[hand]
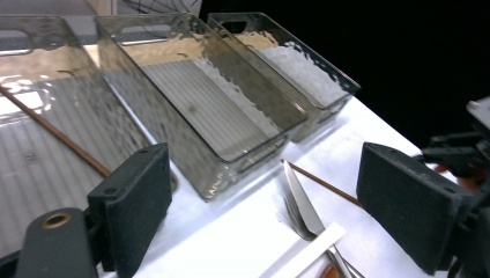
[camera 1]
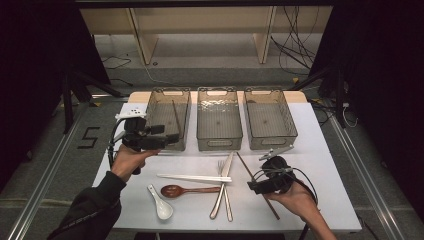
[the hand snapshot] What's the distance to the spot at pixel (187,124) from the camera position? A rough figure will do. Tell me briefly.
Maybe 243 millimeters.
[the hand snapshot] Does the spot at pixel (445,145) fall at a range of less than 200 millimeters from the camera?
No
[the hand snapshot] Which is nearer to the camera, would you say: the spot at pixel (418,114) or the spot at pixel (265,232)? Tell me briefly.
I'd say the spot at pixel (265,232).
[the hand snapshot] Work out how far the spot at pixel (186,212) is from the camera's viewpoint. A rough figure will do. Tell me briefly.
264 millimeters.
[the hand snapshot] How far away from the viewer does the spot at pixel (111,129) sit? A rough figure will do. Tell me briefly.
Roughly 277 millimeters.
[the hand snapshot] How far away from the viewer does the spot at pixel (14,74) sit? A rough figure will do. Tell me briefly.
It's roughly 295 millimeters from the lens.
